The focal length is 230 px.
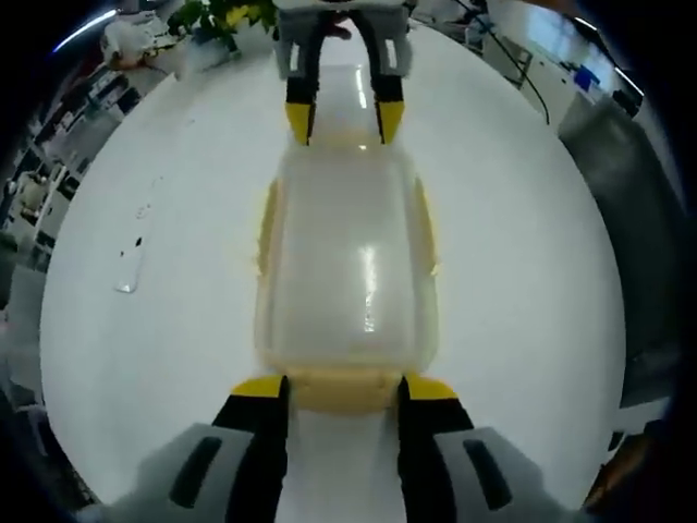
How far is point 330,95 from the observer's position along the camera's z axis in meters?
0.226

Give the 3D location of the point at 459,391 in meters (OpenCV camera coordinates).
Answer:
(0.071, 0.077, 0.118)

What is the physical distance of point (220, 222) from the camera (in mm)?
167

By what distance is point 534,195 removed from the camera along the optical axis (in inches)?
6.46

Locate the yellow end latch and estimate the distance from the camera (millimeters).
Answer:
(345, 390), 112 millimeters

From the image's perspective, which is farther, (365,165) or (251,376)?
(365,165)

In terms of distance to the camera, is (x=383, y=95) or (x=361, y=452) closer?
(x=361, y=452)

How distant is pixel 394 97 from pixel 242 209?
5.88 inches

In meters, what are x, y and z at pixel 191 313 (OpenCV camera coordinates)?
(-0.117, 0.033, 0.143)

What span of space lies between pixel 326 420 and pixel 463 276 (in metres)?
0.128

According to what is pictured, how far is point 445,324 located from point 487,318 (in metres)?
0.032

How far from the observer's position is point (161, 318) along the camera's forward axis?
0.468ft

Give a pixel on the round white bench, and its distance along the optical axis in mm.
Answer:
(163,360), 131 mm

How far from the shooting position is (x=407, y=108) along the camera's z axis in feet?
0.688

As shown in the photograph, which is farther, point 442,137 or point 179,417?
point 442,137

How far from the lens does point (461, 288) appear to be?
0.140m

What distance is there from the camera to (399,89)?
129 mm

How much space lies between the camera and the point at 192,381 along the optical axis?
4.97 inches

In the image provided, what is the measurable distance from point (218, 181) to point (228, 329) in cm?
14.0
